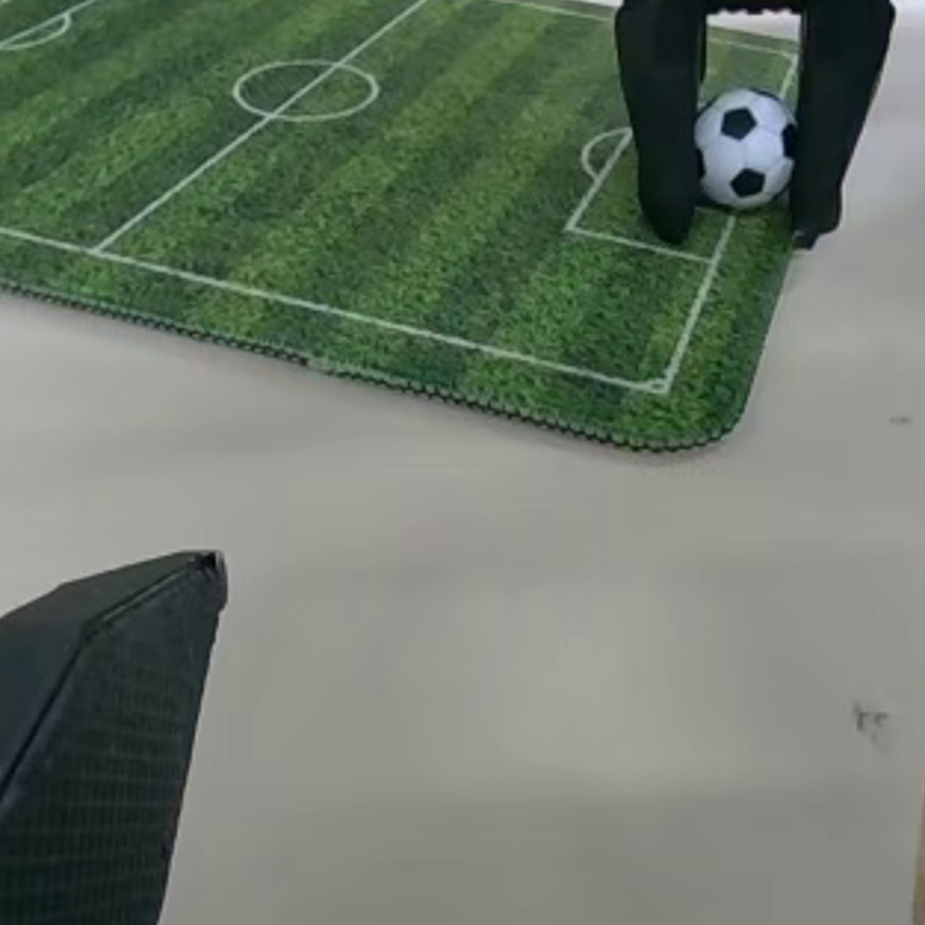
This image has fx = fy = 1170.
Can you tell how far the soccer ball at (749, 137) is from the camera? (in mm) 236mm
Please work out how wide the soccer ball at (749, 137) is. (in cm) 2cm
